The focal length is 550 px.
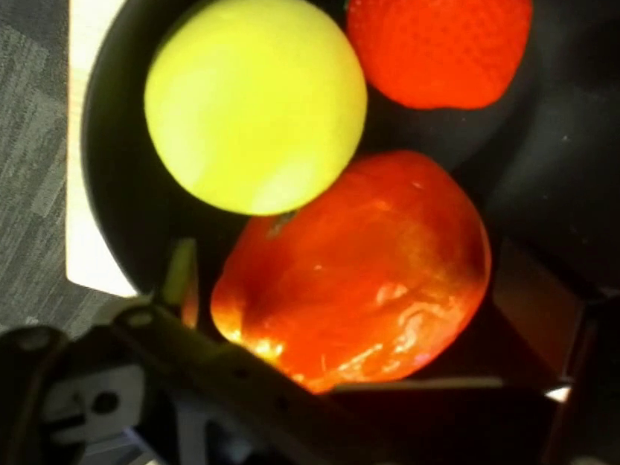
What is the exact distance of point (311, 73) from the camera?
12.9cm

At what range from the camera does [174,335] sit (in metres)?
0.101

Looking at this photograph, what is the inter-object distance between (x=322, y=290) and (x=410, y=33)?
0.067m

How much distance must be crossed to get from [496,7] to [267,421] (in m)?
0.108

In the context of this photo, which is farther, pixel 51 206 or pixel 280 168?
pixel 51 206

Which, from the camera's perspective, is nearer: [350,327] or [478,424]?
[478,424]

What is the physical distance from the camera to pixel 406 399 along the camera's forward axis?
93mm

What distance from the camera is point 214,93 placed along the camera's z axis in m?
0.127

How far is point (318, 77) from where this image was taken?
0.427 feet

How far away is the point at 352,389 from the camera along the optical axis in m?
0.095

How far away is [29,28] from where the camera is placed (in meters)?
1.089

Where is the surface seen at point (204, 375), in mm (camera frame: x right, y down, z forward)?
(-17, 23, 87)

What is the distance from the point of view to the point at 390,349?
0.478ft

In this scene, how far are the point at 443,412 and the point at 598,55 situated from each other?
0.415 ft

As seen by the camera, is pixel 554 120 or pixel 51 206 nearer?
pixel 554 120

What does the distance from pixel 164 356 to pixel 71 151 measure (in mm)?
150

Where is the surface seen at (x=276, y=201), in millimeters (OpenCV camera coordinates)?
(-9, -8, 142)
